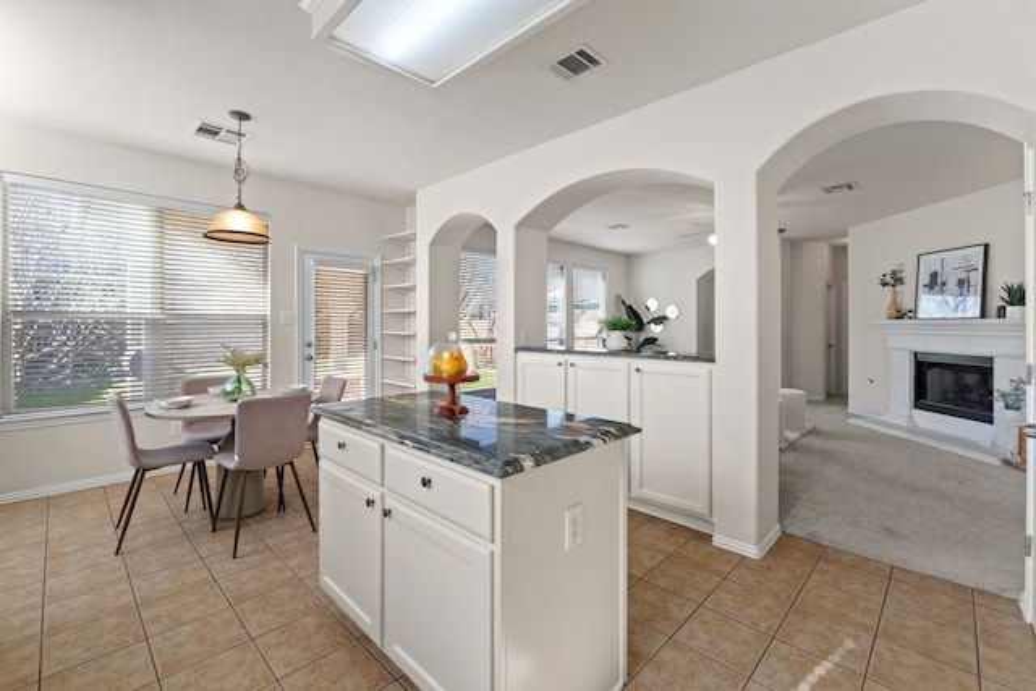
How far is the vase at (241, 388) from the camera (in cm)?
328.2
